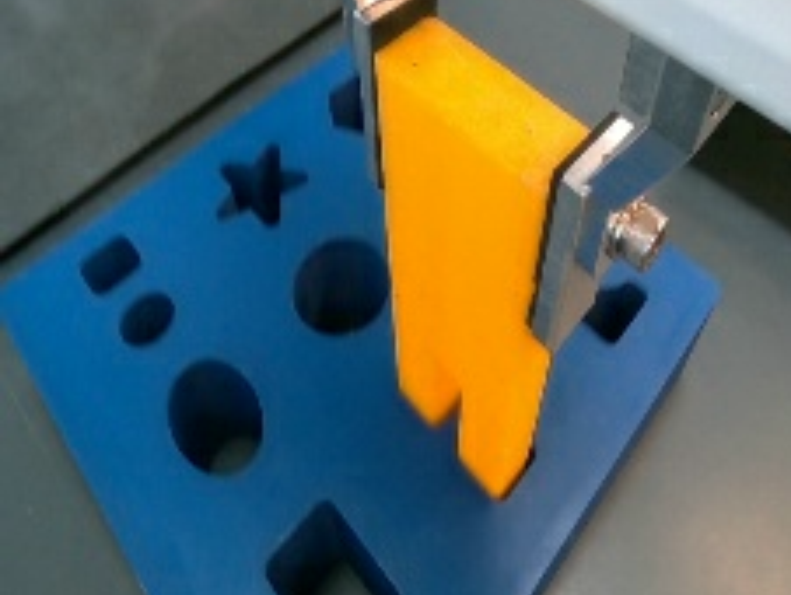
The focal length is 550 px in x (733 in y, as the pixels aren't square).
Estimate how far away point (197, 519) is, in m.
0.19
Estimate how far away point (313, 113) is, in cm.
28.9
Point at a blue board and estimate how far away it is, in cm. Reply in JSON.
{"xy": [211, 355], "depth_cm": 22.2}
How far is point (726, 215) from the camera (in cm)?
33.2
